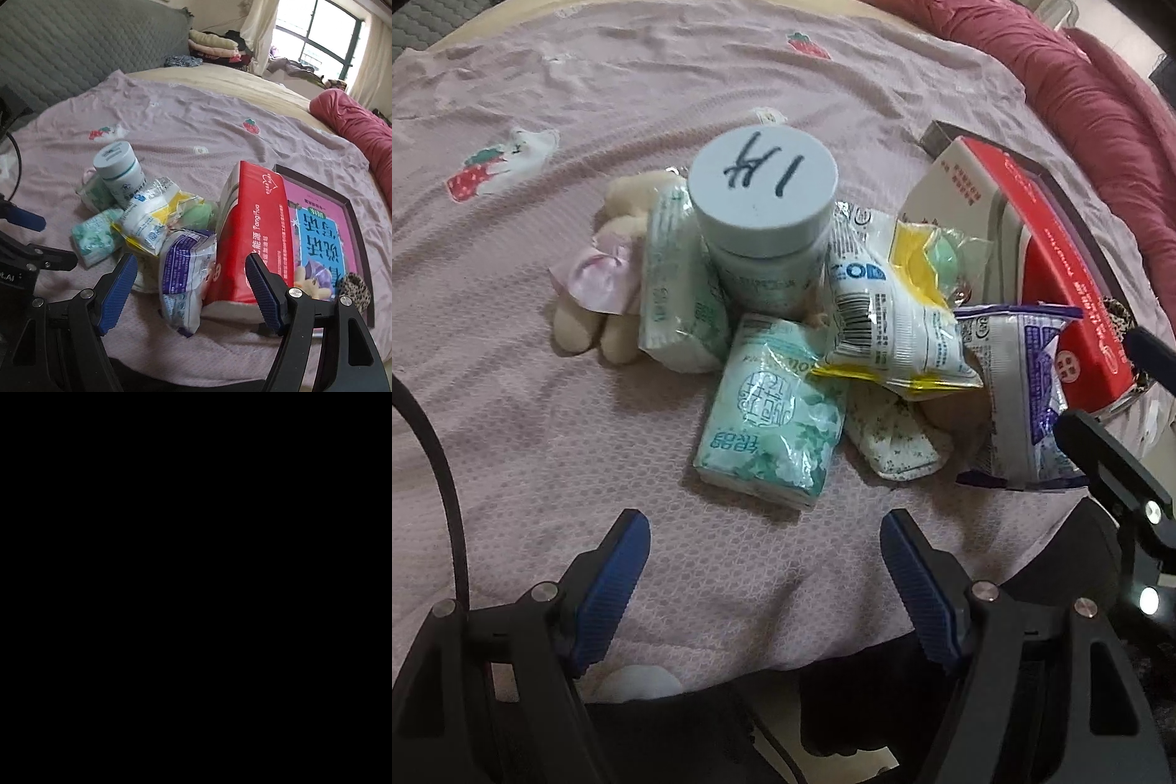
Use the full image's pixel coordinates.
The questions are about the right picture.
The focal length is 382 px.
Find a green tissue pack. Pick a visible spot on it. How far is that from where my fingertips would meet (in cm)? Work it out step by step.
Where the fingertips would meet: pixel (766, 508), depth ≈ 13.1 cm
Green tissue pack: pixel (772, 411), depth ≈ 15.3 cm
Forward = object depth − fingertip depth = 15.3 − 13.1 = 2.2 cm
Right of the fingertips ≈ 0.2 cm
Down from the fingertips ≈ -3.4 cm
Distance = √(forward² + right² + down²) = √(2.2² + 0.2² + (-3.4)²) = 4.1 cm
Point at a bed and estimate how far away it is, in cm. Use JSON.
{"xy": [461, 362], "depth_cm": 14.7}
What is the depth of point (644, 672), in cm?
13.4
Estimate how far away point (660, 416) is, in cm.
16.8
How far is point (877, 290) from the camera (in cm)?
14.4
